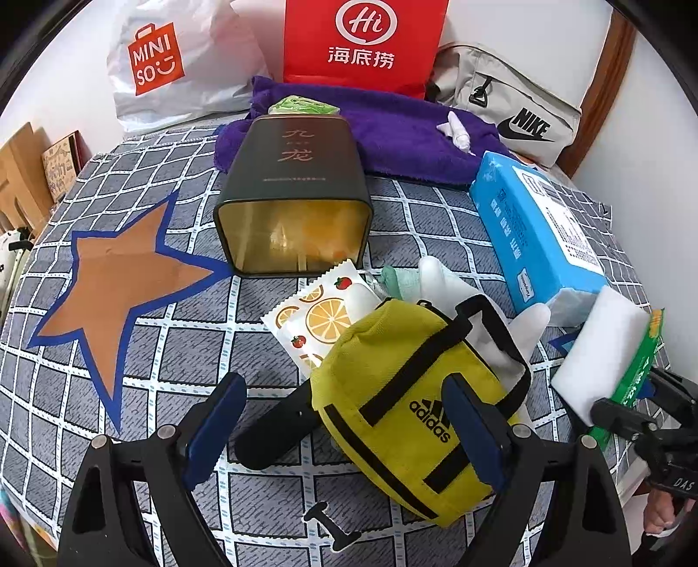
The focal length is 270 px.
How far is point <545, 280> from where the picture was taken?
Roughly 14.0 cm

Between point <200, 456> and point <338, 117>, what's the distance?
Roughly 22.8 cm

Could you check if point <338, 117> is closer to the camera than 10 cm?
No

